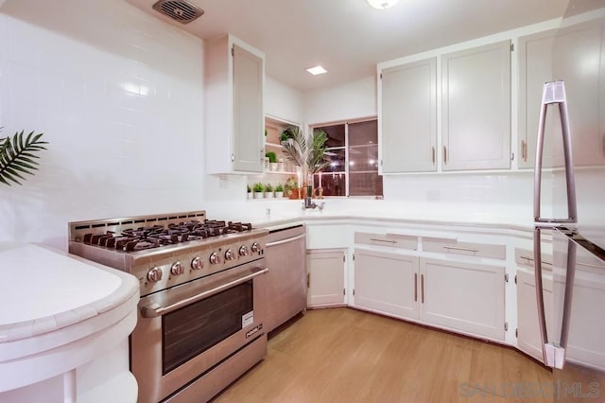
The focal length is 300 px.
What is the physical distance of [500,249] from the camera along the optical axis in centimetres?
219

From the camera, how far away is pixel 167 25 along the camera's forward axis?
7.47ft

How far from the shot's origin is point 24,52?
1.59m

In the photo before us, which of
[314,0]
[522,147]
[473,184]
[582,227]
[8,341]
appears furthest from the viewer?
[473,184]

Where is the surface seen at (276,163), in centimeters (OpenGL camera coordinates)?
(-31, 45, -349)

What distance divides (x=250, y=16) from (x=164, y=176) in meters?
1.37

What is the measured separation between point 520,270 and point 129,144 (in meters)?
2.88

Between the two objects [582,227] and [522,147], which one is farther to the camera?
[522,147]

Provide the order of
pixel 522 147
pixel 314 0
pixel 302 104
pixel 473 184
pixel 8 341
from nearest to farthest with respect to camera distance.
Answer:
pixel 8 341
pixel 314 0
pixel 522 147
pixel 473 184
pixel 302 104

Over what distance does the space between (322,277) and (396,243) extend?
2.56ft

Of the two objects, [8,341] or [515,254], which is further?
[515,254]

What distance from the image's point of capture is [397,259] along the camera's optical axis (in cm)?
260

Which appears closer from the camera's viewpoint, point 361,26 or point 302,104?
point 361,26

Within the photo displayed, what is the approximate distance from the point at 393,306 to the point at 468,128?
1711mm

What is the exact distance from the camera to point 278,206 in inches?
133

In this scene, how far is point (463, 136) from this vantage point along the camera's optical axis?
8.70 ft

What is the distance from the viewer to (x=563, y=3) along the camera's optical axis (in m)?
2.06

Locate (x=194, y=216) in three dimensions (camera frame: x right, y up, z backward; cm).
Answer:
(-89, -12, -243)

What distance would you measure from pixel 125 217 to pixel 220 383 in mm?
1224

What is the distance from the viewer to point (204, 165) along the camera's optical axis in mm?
2586

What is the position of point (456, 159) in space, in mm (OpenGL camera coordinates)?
(1401, 384, -2697)

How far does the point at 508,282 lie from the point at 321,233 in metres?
1.51

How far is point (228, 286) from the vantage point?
1.75 metres
